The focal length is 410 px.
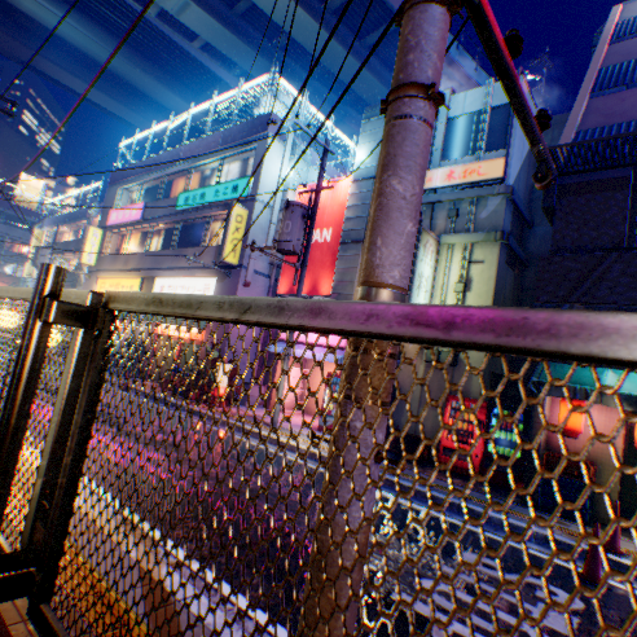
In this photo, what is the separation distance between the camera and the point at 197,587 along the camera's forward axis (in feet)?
13.3

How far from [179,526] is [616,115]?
12.6 m

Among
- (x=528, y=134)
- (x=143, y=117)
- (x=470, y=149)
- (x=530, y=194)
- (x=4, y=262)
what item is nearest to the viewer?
(x=528, y=134)

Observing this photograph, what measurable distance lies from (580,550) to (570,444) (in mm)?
3068

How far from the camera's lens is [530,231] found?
14.7 m

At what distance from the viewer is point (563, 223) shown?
9084 mm

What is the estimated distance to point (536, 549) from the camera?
7095 mm

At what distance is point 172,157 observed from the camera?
2321 cm

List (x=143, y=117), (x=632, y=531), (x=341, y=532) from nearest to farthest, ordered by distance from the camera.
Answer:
(x=632, y=531) → (x=341, y=532) → (x=143, y=117)

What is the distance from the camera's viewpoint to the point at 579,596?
559 centimetres

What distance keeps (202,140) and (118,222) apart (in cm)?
843

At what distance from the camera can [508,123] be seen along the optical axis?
13347mm

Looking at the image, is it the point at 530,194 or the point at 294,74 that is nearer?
the point at 530,194

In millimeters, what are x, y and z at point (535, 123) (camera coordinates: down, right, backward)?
(-1461, 1618, -3134)

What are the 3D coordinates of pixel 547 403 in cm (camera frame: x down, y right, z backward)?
(197, 531, -976)

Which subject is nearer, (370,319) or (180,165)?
(370,319)

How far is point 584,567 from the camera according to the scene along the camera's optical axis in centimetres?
623

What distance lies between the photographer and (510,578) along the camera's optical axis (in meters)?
5.74

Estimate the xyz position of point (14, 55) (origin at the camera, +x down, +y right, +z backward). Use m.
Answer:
(-23.18, -26.73, -35.86)

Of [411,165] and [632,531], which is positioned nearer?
[632,531]

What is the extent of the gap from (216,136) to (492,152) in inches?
530

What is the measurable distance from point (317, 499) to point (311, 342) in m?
16.2

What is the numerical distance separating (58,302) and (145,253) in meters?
23.5
